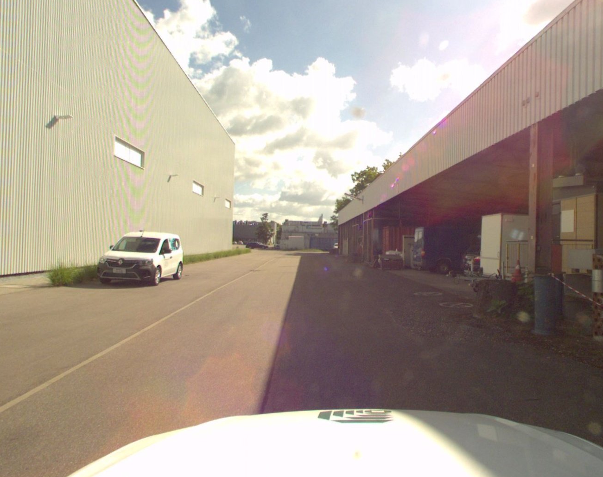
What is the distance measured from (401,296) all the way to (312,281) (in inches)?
222

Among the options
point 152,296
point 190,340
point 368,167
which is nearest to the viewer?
point 190,340

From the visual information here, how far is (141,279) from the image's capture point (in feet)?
49.7

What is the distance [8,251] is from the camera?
16.0 metres

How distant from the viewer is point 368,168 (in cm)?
7125

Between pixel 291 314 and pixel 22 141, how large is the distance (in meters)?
12.5

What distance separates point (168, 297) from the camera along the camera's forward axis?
13.1m

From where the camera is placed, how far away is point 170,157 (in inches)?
1311

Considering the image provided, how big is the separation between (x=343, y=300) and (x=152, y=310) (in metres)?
4.65

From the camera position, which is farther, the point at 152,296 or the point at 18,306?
the point at 152,296

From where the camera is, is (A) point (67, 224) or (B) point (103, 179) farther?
(B) point (103, 179)

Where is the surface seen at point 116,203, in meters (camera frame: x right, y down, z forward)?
(-9.34, -1.74, 24.33)

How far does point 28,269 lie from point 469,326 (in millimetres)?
15654

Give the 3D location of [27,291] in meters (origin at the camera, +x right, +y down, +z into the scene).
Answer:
(-7.45, 1.43, 13.32)

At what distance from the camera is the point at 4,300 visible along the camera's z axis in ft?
37.5

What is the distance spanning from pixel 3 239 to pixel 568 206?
1707 cm

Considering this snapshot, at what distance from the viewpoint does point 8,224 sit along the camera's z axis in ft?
52.2

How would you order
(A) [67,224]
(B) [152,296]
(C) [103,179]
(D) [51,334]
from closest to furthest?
(D) [51,334]
(B) [152,296]
(A) [67,224]
(C) [103,179]

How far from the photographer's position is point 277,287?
50.6ft

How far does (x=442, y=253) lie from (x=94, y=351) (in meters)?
17.3

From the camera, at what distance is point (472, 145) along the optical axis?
12.0 m

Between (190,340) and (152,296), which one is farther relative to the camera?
(152,296)

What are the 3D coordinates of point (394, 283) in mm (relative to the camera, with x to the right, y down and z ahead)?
(3559, 1683, 16590)
